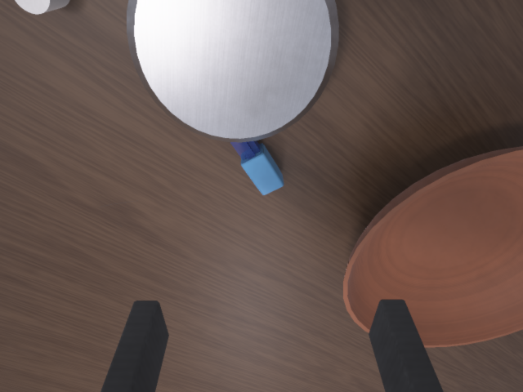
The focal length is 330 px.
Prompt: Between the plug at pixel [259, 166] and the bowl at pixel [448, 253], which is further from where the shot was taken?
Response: bowl

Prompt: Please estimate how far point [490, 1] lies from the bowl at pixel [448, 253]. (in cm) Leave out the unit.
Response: 17.1

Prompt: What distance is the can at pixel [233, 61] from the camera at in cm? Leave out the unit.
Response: 13.3

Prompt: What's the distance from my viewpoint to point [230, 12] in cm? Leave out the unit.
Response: 12.3

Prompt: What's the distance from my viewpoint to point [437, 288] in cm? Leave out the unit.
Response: 27.0

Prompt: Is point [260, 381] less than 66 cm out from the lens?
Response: yep

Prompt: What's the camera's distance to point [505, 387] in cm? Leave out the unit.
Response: 40.8

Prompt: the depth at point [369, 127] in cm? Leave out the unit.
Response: 19.1

